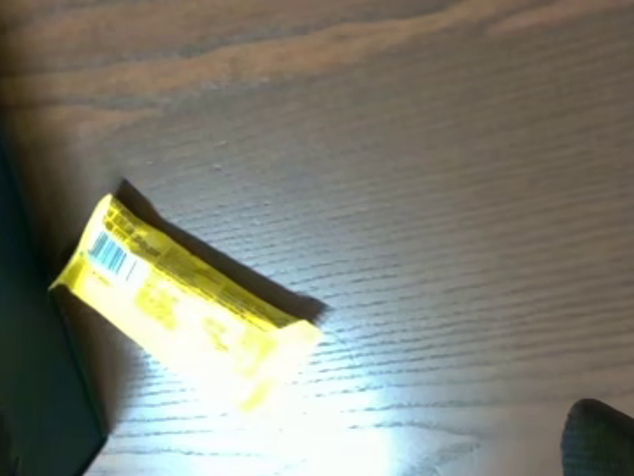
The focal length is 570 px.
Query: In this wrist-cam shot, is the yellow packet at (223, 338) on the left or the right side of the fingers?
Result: left
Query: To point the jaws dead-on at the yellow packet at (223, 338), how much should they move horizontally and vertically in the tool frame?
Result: left 2.6cm, then down 7.7cm
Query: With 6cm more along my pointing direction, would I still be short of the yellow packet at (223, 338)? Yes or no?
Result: yes
